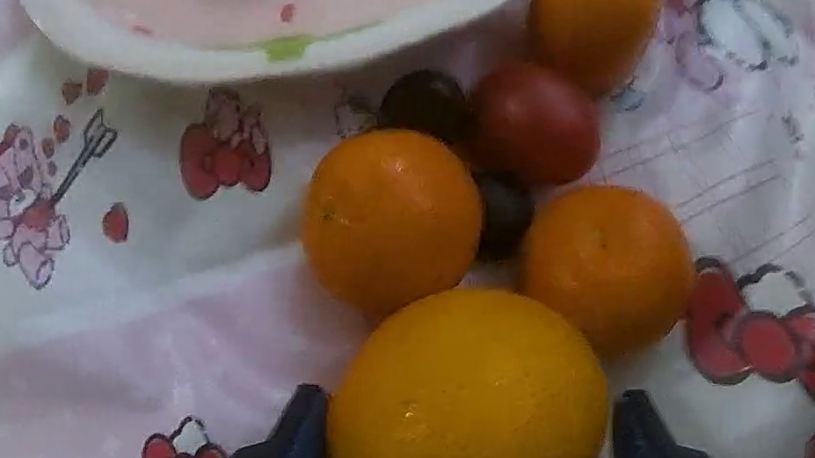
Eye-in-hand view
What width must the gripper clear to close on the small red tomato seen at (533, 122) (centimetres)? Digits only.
3.3
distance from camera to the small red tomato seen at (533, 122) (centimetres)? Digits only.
13.3
